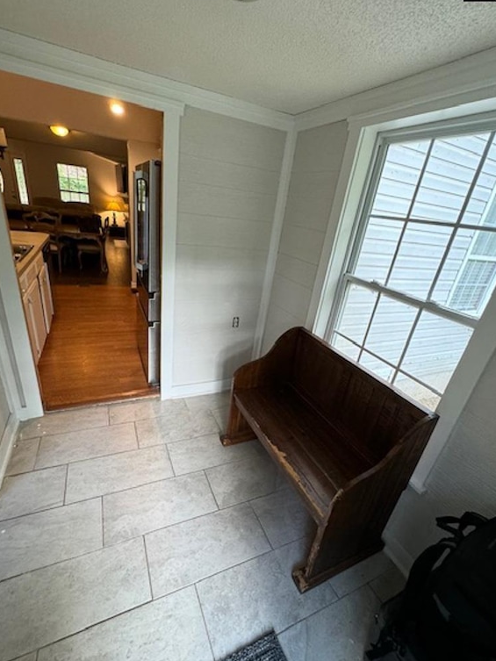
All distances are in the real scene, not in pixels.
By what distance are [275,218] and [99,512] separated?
2.22m

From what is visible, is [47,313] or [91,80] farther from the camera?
[47,313]

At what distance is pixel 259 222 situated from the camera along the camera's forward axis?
234 cm

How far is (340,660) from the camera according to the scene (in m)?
1.14

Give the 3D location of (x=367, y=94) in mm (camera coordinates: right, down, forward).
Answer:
(607, -1199, 1598)

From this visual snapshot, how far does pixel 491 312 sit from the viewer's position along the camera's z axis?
3.71 feet

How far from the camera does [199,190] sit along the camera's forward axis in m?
2.07

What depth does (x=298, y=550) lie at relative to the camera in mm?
1506

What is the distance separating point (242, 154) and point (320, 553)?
2.34m

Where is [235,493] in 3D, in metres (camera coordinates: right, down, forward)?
(-0.07, 0.98, 1.77)

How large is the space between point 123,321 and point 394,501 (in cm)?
343

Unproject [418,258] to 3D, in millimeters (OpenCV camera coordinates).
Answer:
(856, -359, 1546)

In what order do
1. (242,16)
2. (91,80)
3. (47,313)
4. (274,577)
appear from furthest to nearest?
(47,313)
(91,80)
(274,577)
(242,16)

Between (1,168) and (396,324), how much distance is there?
10.9 m

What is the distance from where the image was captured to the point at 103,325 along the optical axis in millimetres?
3659

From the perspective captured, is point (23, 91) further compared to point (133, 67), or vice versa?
point (23, 91)

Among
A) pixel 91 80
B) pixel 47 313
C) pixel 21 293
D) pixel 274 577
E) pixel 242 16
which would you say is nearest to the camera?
pixel 242 16

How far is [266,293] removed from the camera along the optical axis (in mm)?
2597

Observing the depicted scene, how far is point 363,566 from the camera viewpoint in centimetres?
150

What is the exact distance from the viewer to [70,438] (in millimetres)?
1996

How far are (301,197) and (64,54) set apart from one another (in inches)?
58.4

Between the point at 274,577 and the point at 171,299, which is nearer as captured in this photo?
the point at 274,577

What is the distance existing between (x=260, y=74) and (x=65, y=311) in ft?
11.6
